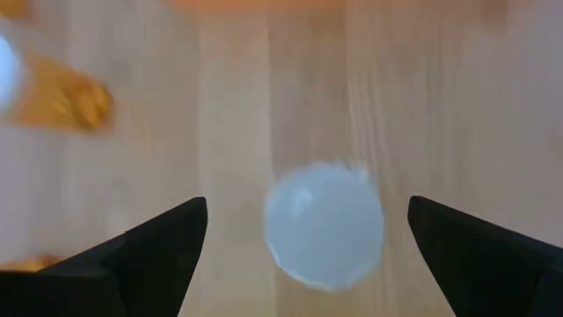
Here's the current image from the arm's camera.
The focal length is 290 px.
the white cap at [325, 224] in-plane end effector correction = Right 5 millimetres, then down 1 millimetre.
